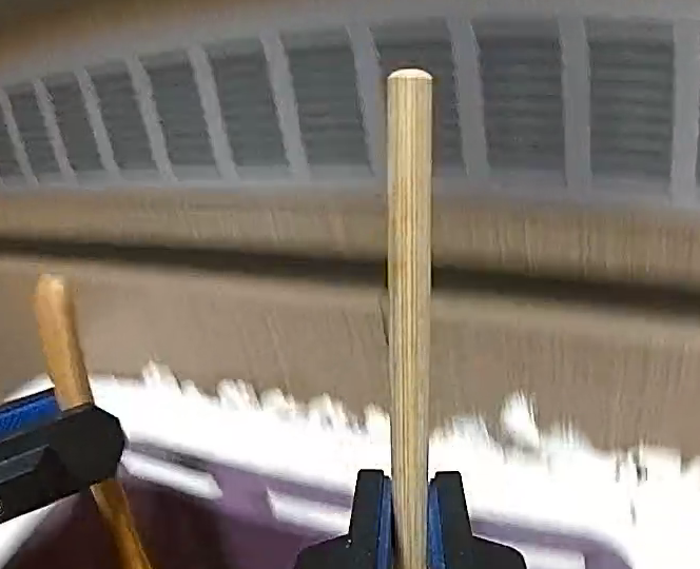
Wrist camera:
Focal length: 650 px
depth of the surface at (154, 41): 261 mm
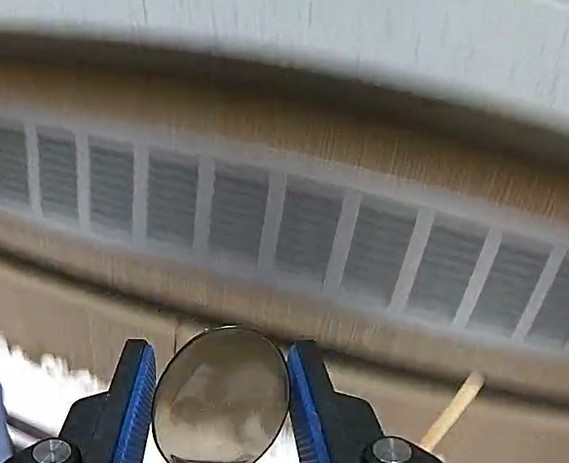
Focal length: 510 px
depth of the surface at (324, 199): 254 mm
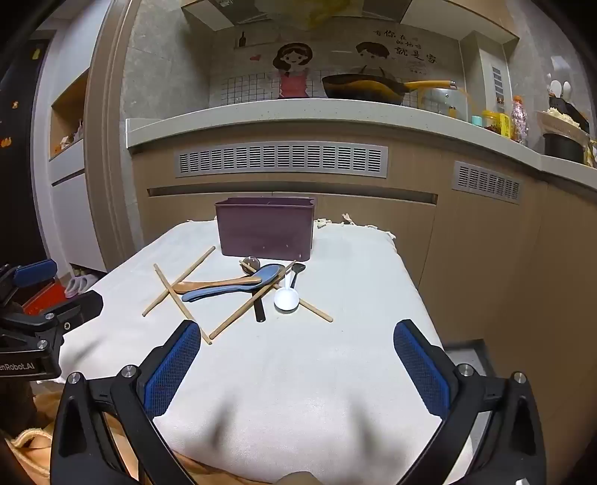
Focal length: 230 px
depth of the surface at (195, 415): 154 mm
